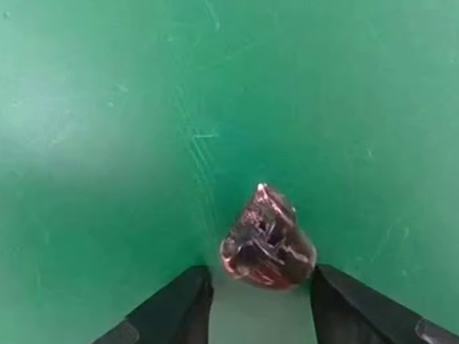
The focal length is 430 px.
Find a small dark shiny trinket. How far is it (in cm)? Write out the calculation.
Location: (267, 239)
Edge pixels: (236, 221), (312, 270)
Size in pixels = sqrt((312 - 236)^2 + (270 - 221)^2) = 90 px
Physical size: about 2.2 cm
Depth = focal length * physical size / size in pixels = 430 * 2.2 / 90 = 10.5 cm
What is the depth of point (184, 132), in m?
0.096
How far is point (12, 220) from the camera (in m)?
0.096
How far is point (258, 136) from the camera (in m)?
0.098
